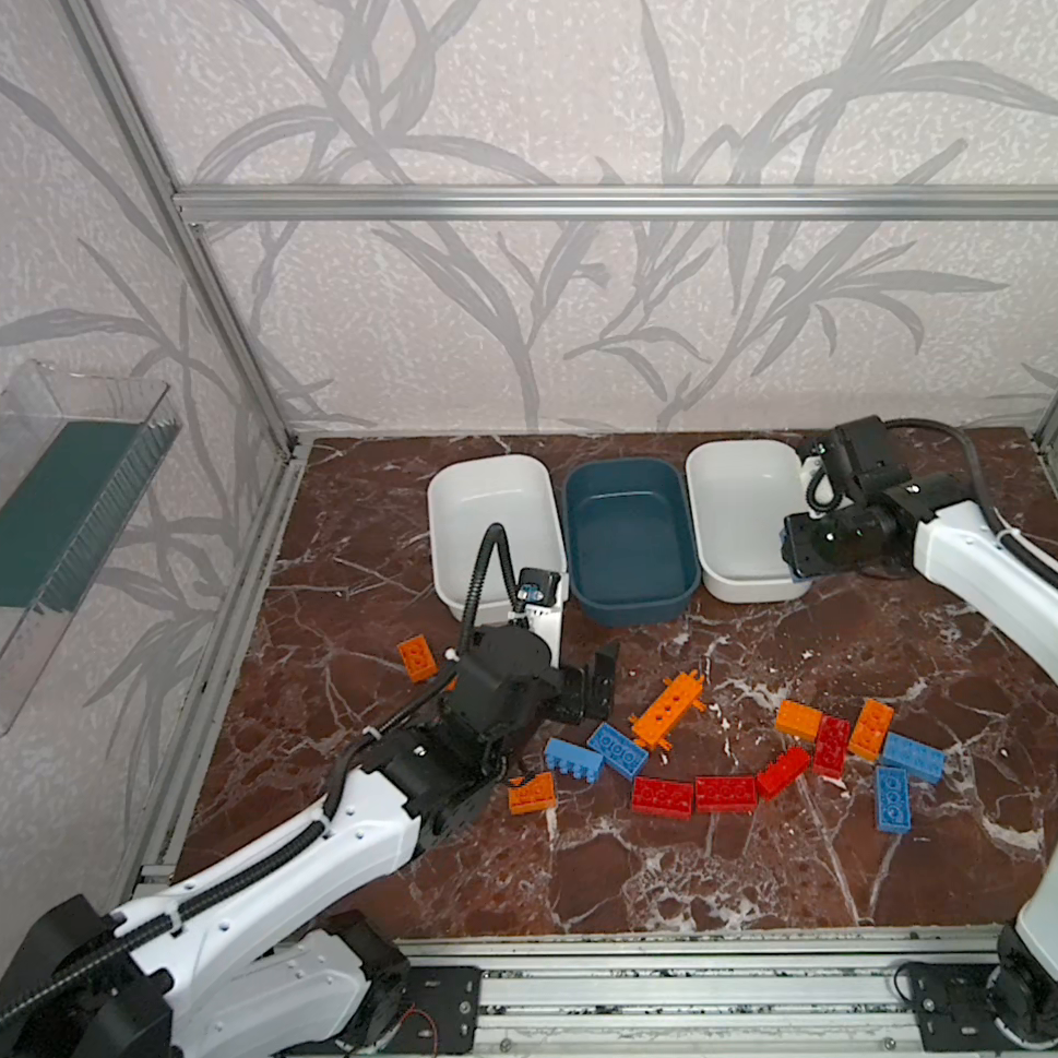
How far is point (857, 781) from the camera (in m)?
0.891
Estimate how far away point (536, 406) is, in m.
1.236
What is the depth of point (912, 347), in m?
1.160
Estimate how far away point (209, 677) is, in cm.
102.2
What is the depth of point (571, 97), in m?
0.890
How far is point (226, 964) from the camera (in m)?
0.454
